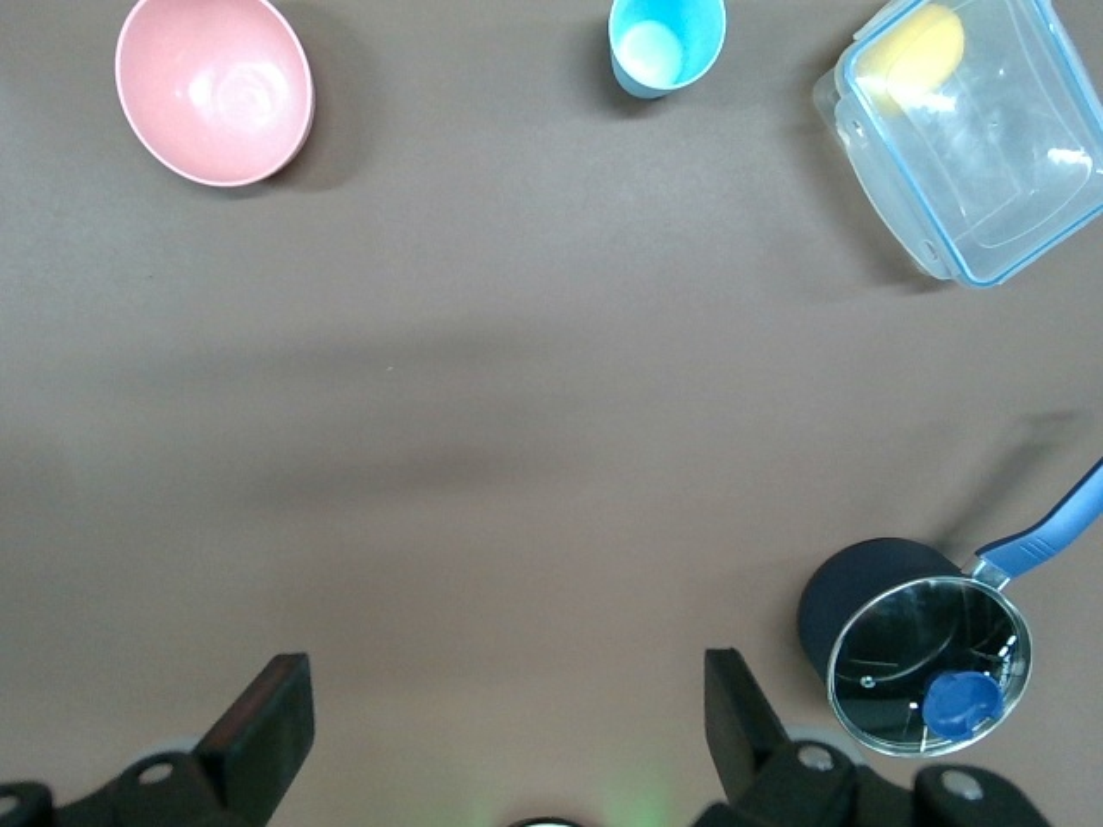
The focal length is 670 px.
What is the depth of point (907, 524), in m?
0.611
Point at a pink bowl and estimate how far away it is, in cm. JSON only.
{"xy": [212, 73], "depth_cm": 49.6}
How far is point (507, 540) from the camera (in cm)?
60.6
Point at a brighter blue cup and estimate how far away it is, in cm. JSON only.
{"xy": [664, 42], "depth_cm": 51.1}
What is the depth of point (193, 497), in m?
0.591
